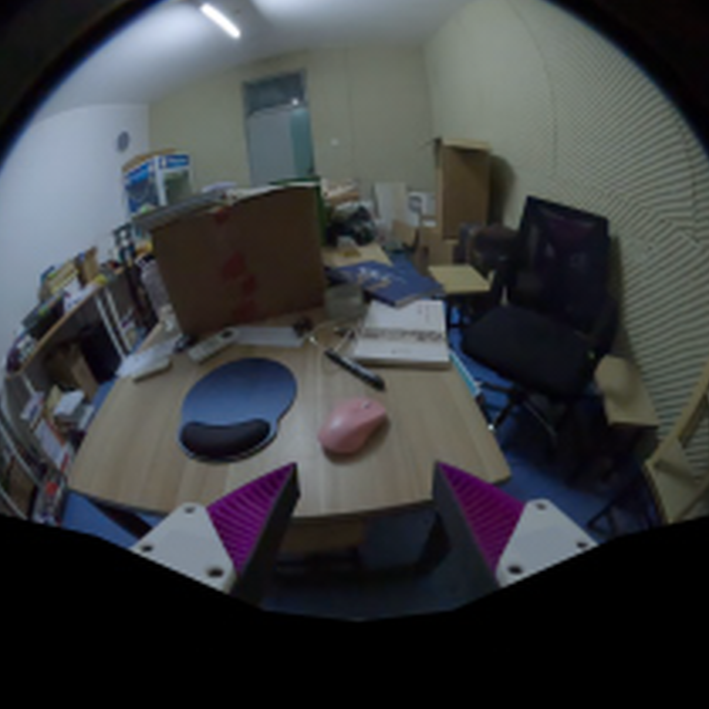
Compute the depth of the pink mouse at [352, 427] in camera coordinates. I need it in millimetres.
It's roughly 384 millimetres from the lens.
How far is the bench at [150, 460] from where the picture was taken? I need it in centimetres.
38.6 centimetres or so.
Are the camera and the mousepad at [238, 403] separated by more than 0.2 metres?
Yes.
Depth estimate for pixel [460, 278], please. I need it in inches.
Approximately 62.7 inches.
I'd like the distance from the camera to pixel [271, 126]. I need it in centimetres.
Pixel [271, 126] sits about 278.5 centimetres away.
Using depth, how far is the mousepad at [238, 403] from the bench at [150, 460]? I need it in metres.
0.199 metres
